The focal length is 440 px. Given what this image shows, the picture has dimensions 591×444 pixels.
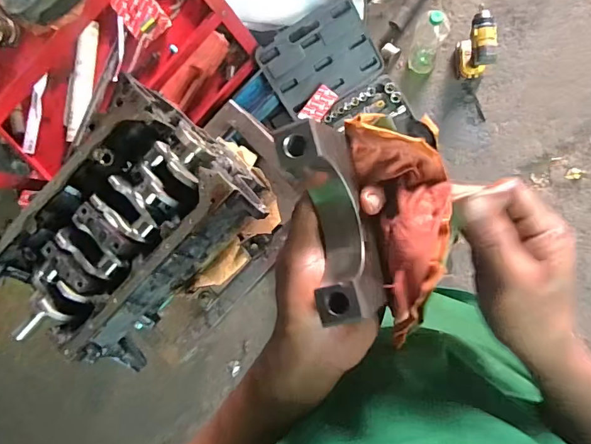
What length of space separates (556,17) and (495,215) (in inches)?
55.04

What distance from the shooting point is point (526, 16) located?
4.377 ft

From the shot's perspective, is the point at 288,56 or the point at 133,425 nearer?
the point at 288,56

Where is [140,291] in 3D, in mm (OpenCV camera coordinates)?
(-298, 136, 900)

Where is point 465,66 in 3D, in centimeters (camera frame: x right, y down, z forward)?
(53.1, -47.9, 132.1)

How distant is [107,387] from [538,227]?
6.404 ft

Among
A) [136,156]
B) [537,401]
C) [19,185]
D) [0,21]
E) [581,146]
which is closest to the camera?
[537,401]

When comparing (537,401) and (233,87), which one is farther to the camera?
(233,87)

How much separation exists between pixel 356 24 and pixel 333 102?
23.8 centimetres

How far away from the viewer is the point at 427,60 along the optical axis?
1348mm

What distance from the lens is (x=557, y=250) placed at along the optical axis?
26.5 cm

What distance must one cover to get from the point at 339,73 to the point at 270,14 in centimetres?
26.6

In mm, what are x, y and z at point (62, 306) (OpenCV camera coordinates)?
(-463, 170, 941)

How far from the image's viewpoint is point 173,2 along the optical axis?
1.18 m

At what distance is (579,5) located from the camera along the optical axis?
1.31 meters

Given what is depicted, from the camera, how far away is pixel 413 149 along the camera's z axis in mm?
283

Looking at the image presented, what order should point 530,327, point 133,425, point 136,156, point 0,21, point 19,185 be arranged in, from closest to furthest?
point 530,327
point 0,21
point 136,156
point 19,185
point 133,425

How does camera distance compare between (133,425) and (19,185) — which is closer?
(19,185)

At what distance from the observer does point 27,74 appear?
0.85 m

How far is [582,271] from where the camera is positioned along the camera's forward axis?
1338 mm

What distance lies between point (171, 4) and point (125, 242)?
665mm

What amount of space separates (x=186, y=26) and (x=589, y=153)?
1252 millimetres

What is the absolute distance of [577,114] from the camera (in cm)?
131.6
